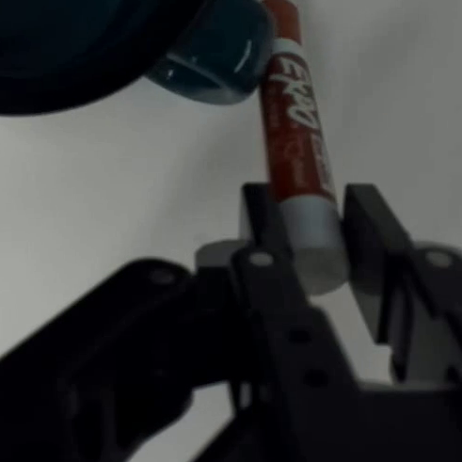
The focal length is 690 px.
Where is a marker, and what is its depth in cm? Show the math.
Position in the image: (298, 122)
Edges: (266, 152), (324, 140)
Apparent size = sqrt((324 - 266)**2 + (152 - 140)**2) = 59 px
Actual size ~ 1.6 cm
Depth = focal length * actual size / apparent size = 690 * 1.6 / 59 = 18.7 cm
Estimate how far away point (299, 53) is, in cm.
22.3
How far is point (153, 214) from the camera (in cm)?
26.6
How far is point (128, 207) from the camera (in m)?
0.26
